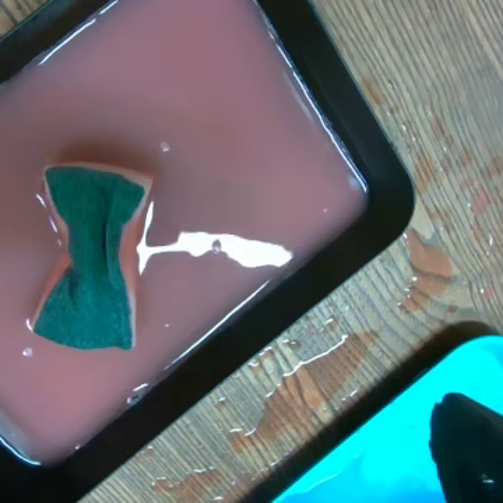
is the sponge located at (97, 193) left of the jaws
Yes.

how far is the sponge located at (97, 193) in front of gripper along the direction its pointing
About 13.0 centimeters.

